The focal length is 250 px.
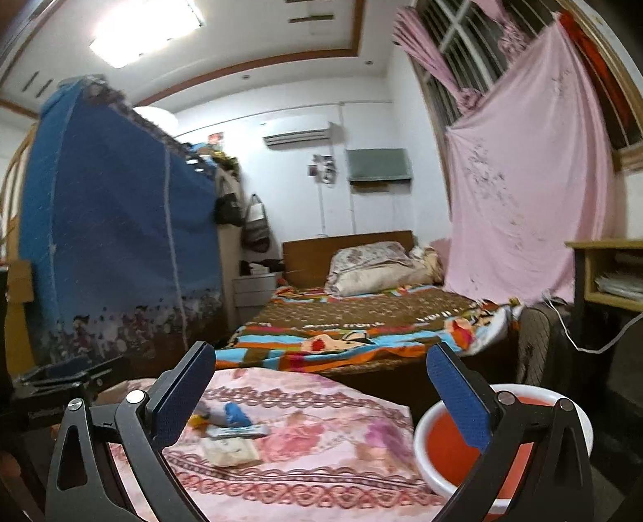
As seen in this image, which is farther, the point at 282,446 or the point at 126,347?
the point at 126,347

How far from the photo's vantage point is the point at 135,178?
95.3 centimetres

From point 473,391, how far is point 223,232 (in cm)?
232.1

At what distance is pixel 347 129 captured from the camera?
273.8 cm

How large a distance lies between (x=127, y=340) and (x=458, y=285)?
1.98 meters

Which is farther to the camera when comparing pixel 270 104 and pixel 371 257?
pixel 270 104

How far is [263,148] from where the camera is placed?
9.086 ft

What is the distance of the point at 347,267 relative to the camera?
2263mm

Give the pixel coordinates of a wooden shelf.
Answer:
(608, 276)

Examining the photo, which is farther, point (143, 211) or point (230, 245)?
point (230, 245)

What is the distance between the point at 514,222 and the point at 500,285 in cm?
36.2

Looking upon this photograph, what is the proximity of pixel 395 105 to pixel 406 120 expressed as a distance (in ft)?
1.37

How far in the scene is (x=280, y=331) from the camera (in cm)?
106.5

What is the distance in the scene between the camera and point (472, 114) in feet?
4.07

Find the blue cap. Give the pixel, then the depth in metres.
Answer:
(236, 413), 0.269 metres

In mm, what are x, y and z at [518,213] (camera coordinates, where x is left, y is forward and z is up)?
(-1020, 1000, 254)

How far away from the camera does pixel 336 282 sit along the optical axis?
7.133ft

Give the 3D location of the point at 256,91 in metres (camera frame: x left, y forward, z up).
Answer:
(0.860, 2.777, 2.289)

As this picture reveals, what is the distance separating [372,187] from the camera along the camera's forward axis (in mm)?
2734
